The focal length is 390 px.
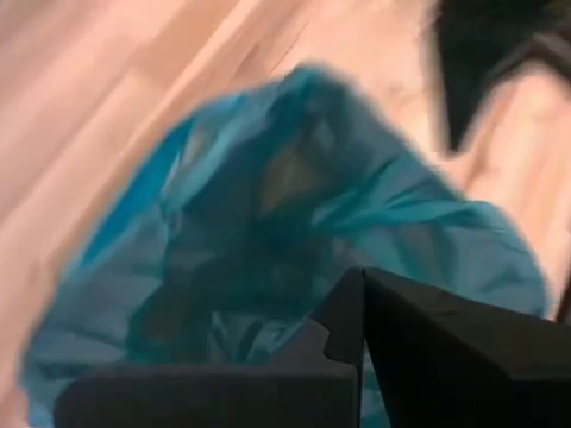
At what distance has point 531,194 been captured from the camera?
0.494m

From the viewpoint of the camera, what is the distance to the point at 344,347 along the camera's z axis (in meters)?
0.063

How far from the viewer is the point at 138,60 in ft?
1.460

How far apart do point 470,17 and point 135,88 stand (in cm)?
35.3

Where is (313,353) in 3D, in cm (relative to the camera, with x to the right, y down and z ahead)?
(0.5, 2.3, 6.2)

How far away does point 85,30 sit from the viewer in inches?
17.40

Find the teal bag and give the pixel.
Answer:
[287, 226]

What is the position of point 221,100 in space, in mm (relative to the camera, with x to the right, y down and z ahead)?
(-71, -130, 448)

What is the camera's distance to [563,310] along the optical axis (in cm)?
45.7

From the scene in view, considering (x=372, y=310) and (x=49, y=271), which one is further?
(x=49, y=271)

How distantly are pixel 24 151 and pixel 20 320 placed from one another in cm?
16.4

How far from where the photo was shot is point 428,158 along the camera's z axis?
1.564ft

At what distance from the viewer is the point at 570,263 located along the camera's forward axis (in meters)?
0.481

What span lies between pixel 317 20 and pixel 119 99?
0.258 m

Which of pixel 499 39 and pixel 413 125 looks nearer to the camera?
pixel 499 39

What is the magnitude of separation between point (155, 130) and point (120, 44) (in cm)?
10.7

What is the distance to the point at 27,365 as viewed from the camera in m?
0.364

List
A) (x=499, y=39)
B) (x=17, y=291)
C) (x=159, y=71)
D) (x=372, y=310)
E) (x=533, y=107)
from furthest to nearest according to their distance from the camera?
(x=533, y=107)
(x=159, y=71)
(x=17, y=291)
(x=499, y=39)
(x=372, y=310)
